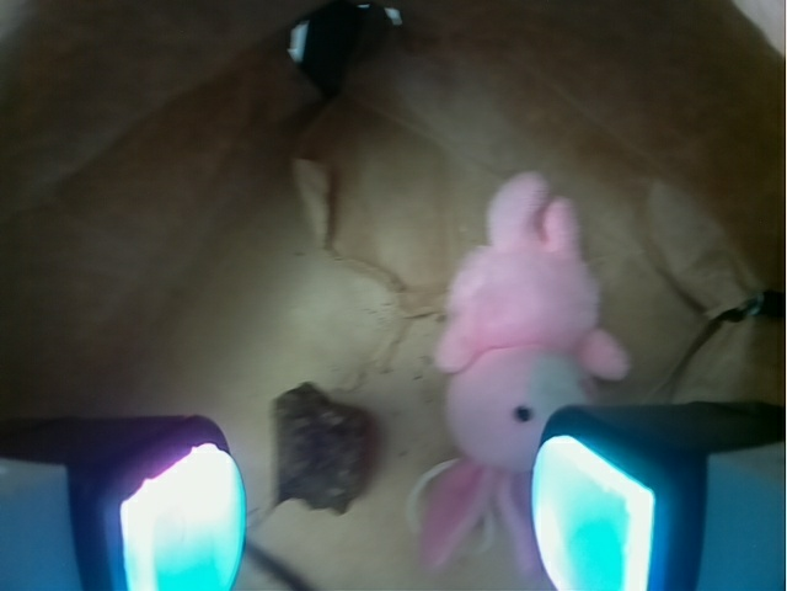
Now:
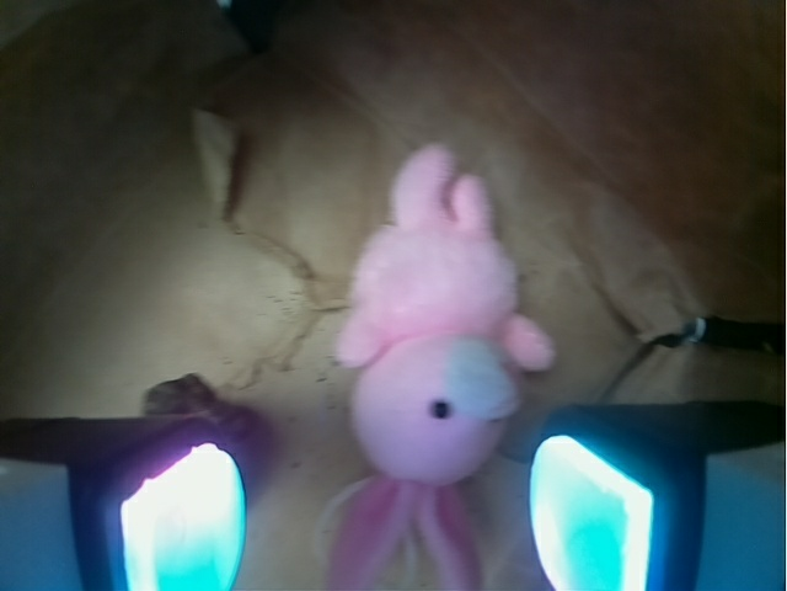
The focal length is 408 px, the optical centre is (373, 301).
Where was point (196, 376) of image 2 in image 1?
[310, 384]
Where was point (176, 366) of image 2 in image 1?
[292, 376]
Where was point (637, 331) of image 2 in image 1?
[704, 309]
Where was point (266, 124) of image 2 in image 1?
[346, 160]
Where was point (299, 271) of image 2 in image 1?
[392, 286]
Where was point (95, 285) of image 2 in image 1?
[216, 314]
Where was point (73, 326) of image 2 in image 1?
[201, 351]
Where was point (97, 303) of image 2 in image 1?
[219, 329]
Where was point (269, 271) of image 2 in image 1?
[363, 287]
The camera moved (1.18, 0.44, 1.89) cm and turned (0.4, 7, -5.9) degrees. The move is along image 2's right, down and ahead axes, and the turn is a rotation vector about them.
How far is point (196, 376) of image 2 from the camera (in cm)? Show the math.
In image 1: (310, 384)
Lens distortion: small
With the camera's turn undone = (310, 384) rotated by (-0.4, -7, 5.9) degrees = (249, 380)
Disparity in x = 249 - 196 = 53 px
Pixels from centre = 249 - 373 = -124 px
Depth = (focal length * move right - pixels from centre * move ahead) / disparity = (408 * 1.18 - (-124) * 1.89) / 53 = (481.44 - (-234.36)) / 53 = 715.8 / 53 = 13.5 cm
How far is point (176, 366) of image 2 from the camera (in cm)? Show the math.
In image 1: (292, 376)
Lens distortion: small
With the camera's turn undone = (292, 376) rotated by (-0.4, -7, 5.9) degrees = (231, 370)
Disparity in x = 231 - 176 = 55 px
Pixels from centre = 231 - 373 = -142 px
Depth = (focal length * move right - pixels from centre * move ahead) / disparity = (408 * 1.18 - (-142) * 1.89) / 55 = (481.44 - (-268.38)) / 55 = 749.82 / 55 = 13.6 cm
